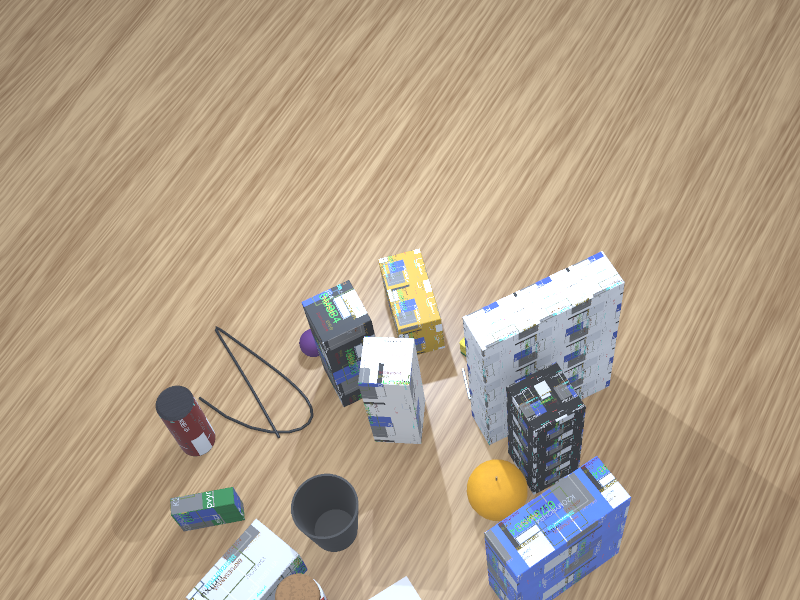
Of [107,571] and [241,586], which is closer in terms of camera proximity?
[241,586]

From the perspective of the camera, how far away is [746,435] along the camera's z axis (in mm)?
1575

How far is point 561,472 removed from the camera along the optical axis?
5.054 ft

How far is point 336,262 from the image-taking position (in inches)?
70.22

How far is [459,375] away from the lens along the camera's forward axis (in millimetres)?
1664

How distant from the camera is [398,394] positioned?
4.841ft

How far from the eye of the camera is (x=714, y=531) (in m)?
1.51

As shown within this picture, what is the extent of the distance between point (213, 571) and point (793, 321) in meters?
0.90

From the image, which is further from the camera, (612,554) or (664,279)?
(664,279)

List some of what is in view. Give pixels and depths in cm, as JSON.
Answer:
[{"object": "box", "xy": [544, 337], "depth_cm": 140.2}]

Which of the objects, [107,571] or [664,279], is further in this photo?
[664,279]

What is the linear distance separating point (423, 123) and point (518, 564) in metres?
0.86

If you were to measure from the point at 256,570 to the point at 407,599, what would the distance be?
204 millimetres

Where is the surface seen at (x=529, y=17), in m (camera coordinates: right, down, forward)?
(0.229, -0.501, 2.003)

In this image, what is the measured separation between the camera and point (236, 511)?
1550 millimetres

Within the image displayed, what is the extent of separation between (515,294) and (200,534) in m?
0.57

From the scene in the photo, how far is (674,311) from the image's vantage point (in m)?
1.68

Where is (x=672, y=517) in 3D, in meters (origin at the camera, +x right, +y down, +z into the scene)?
(0.368, 0.294, 1.527)
